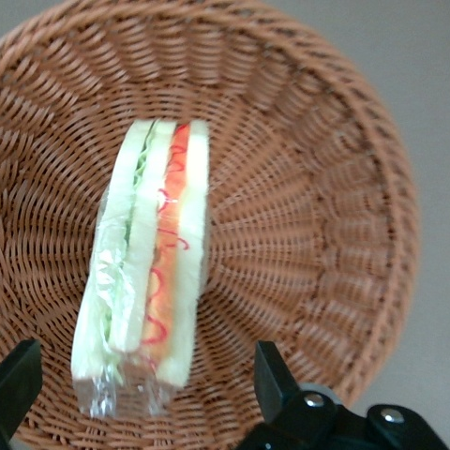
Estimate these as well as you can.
Straight-line distance, gripper fingertips to the wrapped sandwich near x=147, y=253?
A) 42 mm
B) 21 mm
-> A) 42 mm
Gripper vs the basket near x=325, y=187 in the camera picture: move up or move down to point straight at it?
A) up
B) down
-> A) up
Estimate depth: the basket near x=325, y=187.
A) 239 mm
B) 453 mm
-> A) 239 mm
Where's the basket near x=325, y=187 relative to the claw, left or right?
A) right
B) left
-> A) right
